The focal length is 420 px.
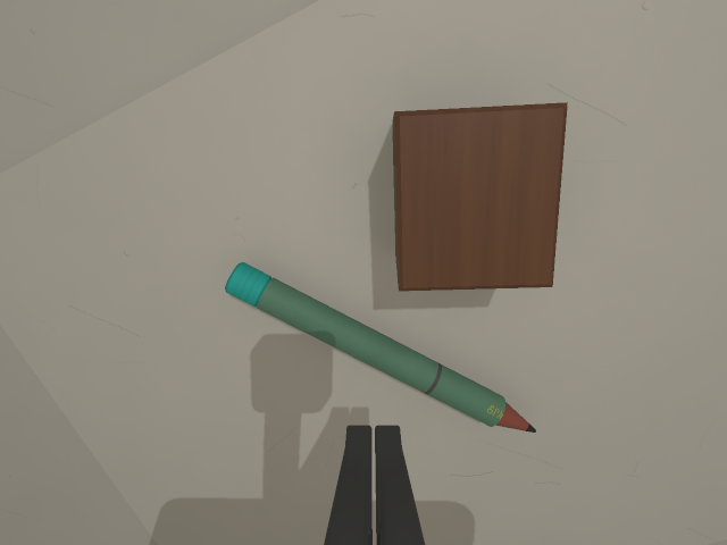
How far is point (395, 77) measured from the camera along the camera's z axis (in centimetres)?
15.8

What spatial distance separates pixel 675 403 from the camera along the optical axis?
0.619 ft

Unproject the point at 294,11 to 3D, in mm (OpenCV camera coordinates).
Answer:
(-25, -95, 155)

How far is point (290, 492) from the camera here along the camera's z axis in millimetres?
213

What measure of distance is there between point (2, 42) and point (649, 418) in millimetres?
311

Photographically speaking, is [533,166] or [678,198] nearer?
[533,166]

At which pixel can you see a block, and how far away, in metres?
(477,195), 0.122 metres

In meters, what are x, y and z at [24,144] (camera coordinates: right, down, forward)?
(-0.139, -0.052, 0.173)

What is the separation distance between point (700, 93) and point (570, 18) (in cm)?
5.5

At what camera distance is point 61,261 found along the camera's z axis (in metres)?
0.185

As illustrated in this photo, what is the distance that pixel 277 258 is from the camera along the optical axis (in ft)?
0.590

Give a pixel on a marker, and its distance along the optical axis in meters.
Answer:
(372, 348), 0.174 meters

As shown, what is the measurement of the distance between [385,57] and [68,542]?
29.4cm

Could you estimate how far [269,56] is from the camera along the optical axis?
0.158 m

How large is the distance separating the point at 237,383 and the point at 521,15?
0.189 m

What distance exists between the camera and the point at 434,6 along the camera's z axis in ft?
0.495

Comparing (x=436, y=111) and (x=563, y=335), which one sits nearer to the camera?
(x=436, y=111)

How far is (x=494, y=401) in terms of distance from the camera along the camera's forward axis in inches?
7.09

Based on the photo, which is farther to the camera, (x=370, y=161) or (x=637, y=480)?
(x=637, y=480)
